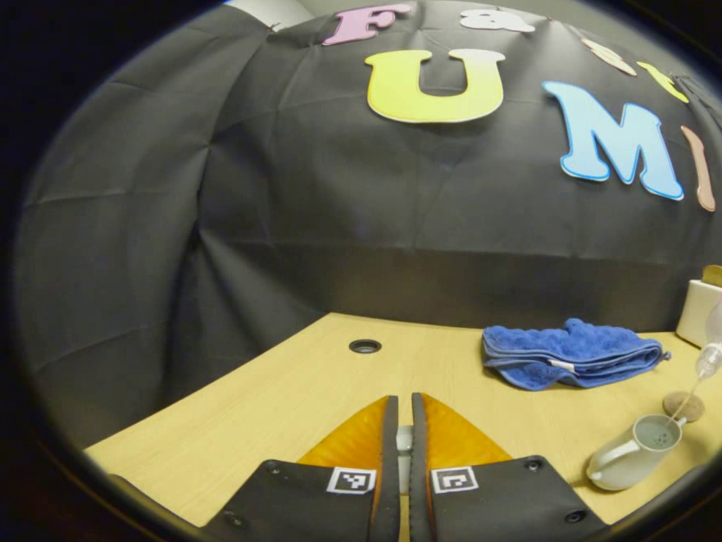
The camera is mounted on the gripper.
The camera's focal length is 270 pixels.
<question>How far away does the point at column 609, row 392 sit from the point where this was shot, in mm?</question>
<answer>205</answer>
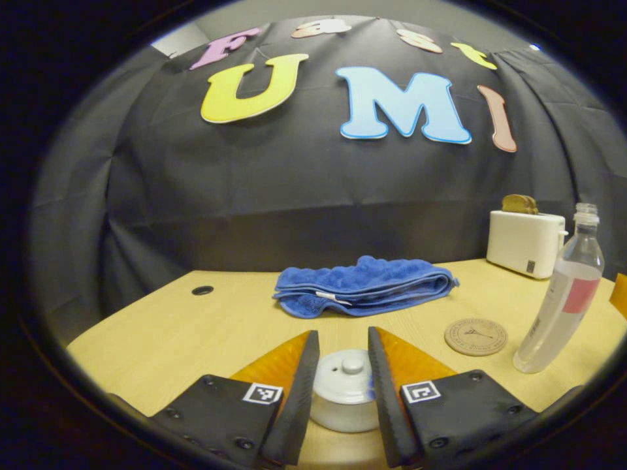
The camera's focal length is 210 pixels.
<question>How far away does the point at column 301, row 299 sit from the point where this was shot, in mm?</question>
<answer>352</answer>
